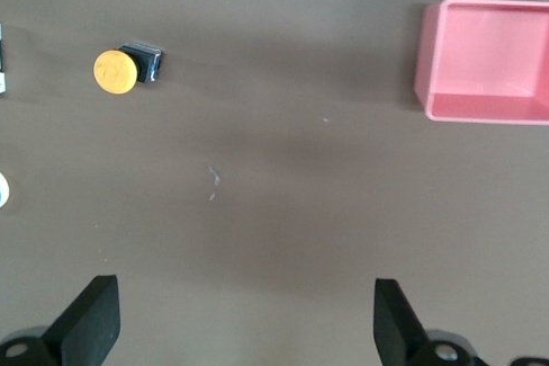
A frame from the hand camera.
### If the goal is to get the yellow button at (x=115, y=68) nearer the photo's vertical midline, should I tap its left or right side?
left

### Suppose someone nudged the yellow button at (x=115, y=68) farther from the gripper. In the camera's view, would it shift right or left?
left

